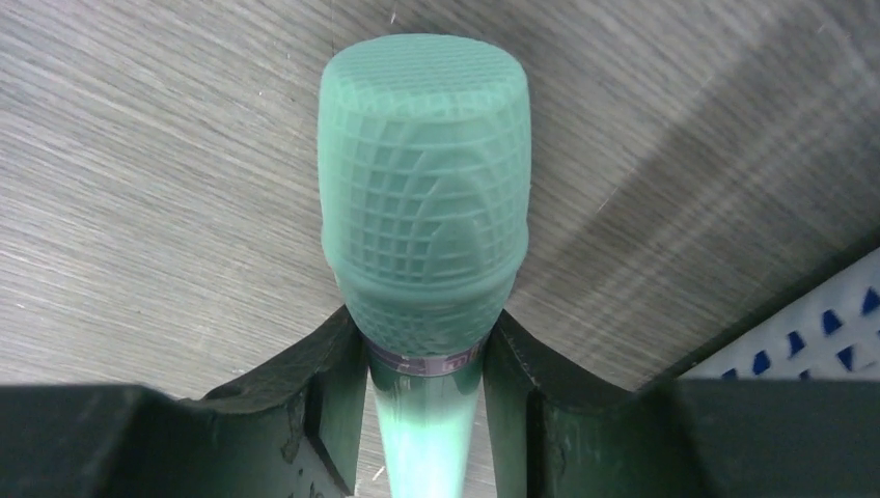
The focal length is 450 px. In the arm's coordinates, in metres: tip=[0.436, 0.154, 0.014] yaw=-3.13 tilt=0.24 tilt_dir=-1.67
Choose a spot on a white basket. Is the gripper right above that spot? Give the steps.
White basket: at (817, 341)
Going straight down, the gripper lands at: (425, 308)
Offset right in the picture: about 0.102 m
Offset up in the picture: about 0.016 m (as if seen from straight overhead; perspective puts the point's pixel below the landing spot)
Picture right, in the arm's axes = (cos(yaw), sin(yaw)) = (cos(-3.13), sin(-3.13)) = (-1.000, -0.012)
Picture up, in the arm's axes = (-sin(yaw), cos(yaw)) = (0.012, -1.000)
Move = offset right * picture right + offset up * picture up = 0.102 * (-1.000, -0.012) + 0.016 * (0.012, -1.000) = (-0.102, -0.017) m
New position = tip + move = (0.436, 0.154) + (-0.102, -0.017) = (0.334, 0.137) m
Distance to move = sqrt((-0.102)^2 + (-0.017)^2) = 0.103 m
Lined up (within 0.02 m)? 0.103 >= 0.02, so no
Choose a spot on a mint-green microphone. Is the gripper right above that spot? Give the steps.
Mint-green microphone: at (425, 123)
Going straight down, the gripper lands at: (425, 308)
Offset right in the picture: about 0.000 m
Offset up in the picture: about 0.076 m
Picture right, in the arm's axes = (cos(yaw), sin(yaw)) = (cos(-3.13), sin(-3.13)) = (-1.000, -0.012)
Picture up, in the arm's axes = (-sin(yaw), cos(yaw)) = (0.012, -1.000)
Move = offset right * picture right + offset up * picture up = 0.000 * (-1.000, -0.012) + 0.076 * (0.012, -1.000) = (0.001, -0.076) m
New position = tip + move = (0.436, 0.154) + (0.001, -0.076) = (0.437, 0.078) m
Distance to move = sqrt(0.001^2 + (-0.076)^2) = 0.076 m
Lined up (within 0.02 m)? 0.076 >= 0.02, so no
